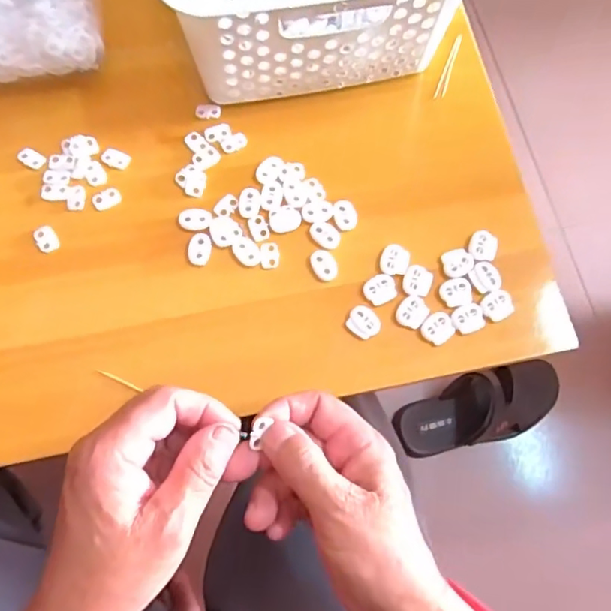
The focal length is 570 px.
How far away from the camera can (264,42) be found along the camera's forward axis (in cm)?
36.3

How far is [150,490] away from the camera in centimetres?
28.1

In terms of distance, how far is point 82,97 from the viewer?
0.435m

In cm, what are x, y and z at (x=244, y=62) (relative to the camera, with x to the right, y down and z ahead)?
(-4.1, -16.2, 37.8)

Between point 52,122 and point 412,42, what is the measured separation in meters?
0.271

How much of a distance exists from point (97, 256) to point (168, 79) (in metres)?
0.152

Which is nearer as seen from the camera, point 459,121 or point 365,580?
point 365,580

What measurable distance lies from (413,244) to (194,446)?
210 mm

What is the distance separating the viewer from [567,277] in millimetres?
954

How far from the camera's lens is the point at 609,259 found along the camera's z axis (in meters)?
1.131

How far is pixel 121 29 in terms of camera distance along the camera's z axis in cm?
44.6

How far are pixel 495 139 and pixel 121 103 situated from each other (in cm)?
28.8

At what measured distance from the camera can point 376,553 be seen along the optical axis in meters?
0.282

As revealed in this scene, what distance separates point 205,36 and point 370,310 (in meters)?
0.206

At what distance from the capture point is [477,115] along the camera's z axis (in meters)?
0.443

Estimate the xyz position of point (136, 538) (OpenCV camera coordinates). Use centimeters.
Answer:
(-7.8, 10.8, 26.2)

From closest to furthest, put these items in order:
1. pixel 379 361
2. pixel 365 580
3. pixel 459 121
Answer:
pixel 365 580
pixel 379 361
pixel 459 121

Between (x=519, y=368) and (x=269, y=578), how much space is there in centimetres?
51.5

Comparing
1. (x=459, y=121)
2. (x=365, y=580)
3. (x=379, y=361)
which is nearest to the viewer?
(x=365, y=580)

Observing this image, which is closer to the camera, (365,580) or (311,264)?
(365,580)

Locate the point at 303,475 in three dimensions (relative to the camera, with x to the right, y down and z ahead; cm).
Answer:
(-0.1, 8.8, 29.5)

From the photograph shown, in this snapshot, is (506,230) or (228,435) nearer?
(228,435)

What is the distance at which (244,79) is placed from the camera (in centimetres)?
39.9
